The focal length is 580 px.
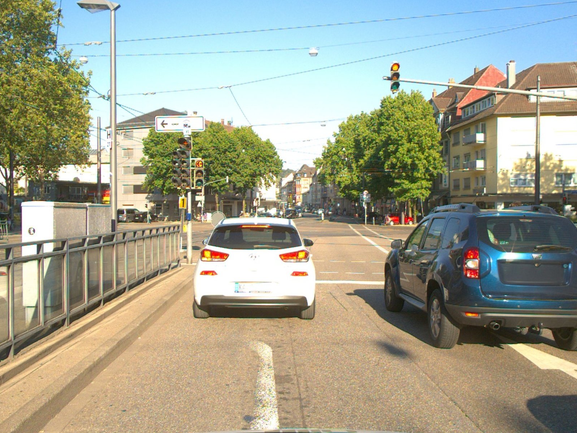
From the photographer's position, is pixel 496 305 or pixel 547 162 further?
pixel 547 162

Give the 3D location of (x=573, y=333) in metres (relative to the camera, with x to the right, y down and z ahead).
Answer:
(3.43, 1.34, 7.06)

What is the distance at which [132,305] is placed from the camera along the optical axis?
8.79 meters

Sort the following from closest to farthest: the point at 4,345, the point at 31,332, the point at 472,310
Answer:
the point at 4,345, the point at 31,332, the point at 472,310

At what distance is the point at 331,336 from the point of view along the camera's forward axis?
7.47m

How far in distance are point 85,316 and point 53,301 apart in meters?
0.94

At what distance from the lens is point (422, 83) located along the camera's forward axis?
18126mm

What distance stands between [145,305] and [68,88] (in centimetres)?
4034

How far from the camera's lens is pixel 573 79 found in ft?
201

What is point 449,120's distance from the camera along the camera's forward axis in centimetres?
7596

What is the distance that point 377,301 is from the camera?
10402 mm

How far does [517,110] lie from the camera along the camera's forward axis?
195 ft

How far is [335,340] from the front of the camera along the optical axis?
779 centimetres

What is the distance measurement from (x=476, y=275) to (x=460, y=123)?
6649 centimetres

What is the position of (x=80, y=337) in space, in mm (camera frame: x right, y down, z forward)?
(-2317, 1286, 6466)

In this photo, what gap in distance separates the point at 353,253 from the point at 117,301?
16.2 metres

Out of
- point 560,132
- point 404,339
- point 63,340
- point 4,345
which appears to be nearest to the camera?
point 4,345

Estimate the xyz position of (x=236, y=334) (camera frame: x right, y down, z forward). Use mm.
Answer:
(-667, 1439, 7456)

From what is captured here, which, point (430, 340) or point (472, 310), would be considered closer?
point (472, 310)

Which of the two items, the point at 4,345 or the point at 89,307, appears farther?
the point at 89,307

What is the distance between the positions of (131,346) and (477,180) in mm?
63886

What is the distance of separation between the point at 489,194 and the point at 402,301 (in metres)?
53.2

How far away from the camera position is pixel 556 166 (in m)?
59.1
